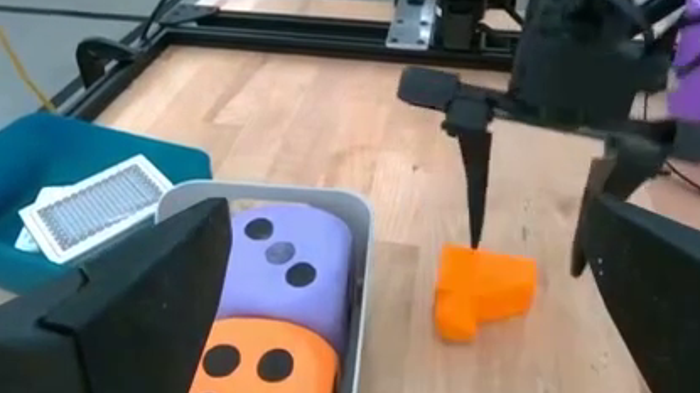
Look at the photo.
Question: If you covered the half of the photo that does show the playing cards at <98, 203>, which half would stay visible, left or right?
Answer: right

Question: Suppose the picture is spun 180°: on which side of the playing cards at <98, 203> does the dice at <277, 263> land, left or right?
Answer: left

